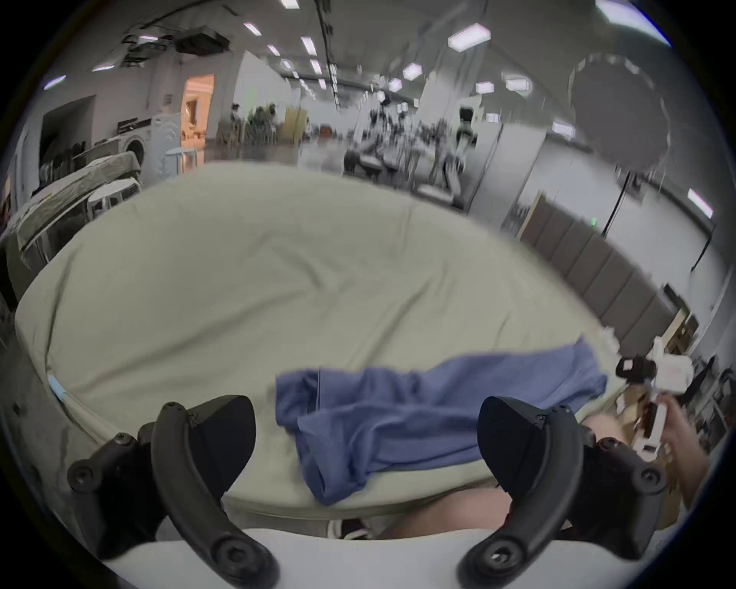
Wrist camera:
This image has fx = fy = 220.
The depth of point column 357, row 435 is 159 mm.
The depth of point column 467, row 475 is 157 mm.
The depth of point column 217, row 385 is 156 mm.
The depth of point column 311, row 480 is 124 mm.
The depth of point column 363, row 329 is 265 mm.
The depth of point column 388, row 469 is 153 mm.
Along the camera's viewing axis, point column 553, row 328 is 453 mm out.
